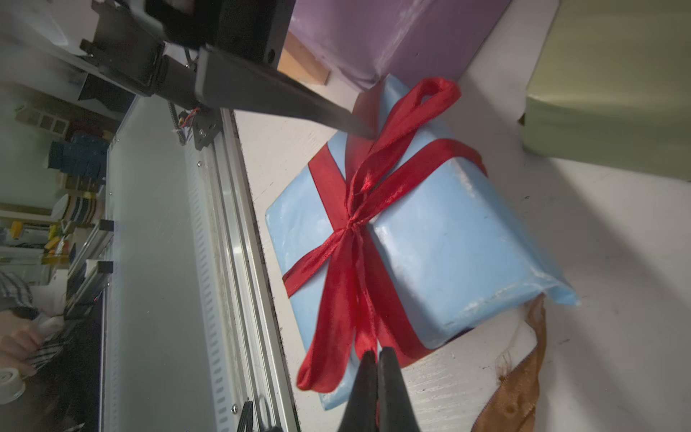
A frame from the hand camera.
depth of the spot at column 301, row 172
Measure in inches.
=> Roughly 6.8 in
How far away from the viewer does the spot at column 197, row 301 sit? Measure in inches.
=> Roughly 13.6 in
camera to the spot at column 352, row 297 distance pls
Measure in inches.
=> Roughly 4.9 in
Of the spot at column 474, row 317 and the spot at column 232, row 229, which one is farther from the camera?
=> The spot at column 232, row 229
